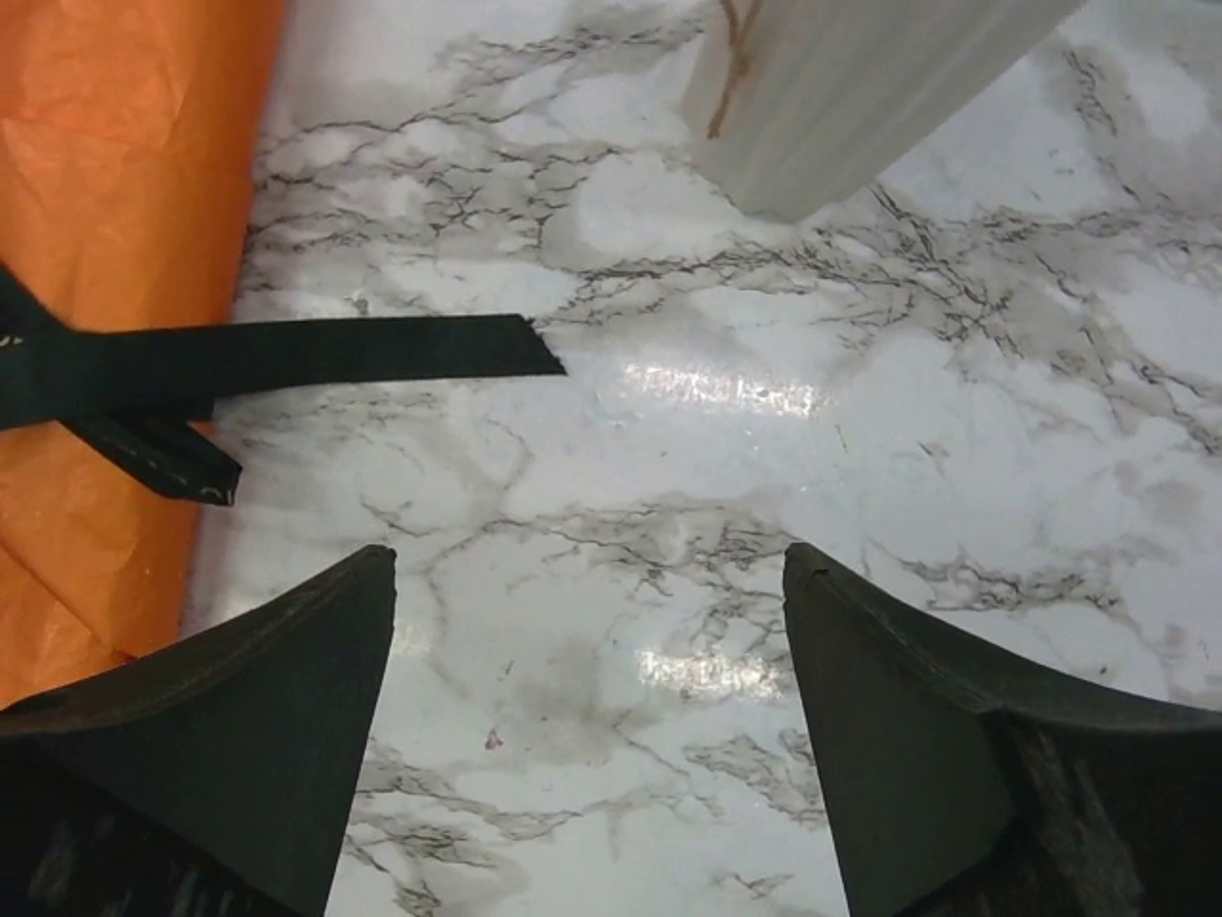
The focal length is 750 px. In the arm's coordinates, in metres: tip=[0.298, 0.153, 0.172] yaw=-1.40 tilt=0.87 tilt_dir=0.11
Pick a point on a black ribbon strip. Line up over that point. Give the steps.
Black ribbon strip: pixel (125, 390)
Spot straight below the gripper: (572, 509)
Offset right in the picture ≈ -0.143 m
Offset up in the picture ≈ 0.044 m
Picture right, in the arm's axes = (cos(yaw), sin(yaw)) = (cos(-1.40), sin(-1.40)) = (0.170, -0.985)
Picture up, in the arm's axes = (-sin(yaw), cos(yaw)) = (0.985, 0.170)
Move = offset right × picture right + offset up × picture up = -0.143 × (0.170, -0.985) + 0.044 × (0.985, 0.170) = (0.019, 0.148) m
New position = tip + move = (0.298, 0.153) + (0.019, 0.148) = (0.317, 0.301) m
Distance to move = √(0.019² + 0.148²) = 0.149 m
Lined up already (within 0.02 m)? 0.149 ≥ 0.02, so no
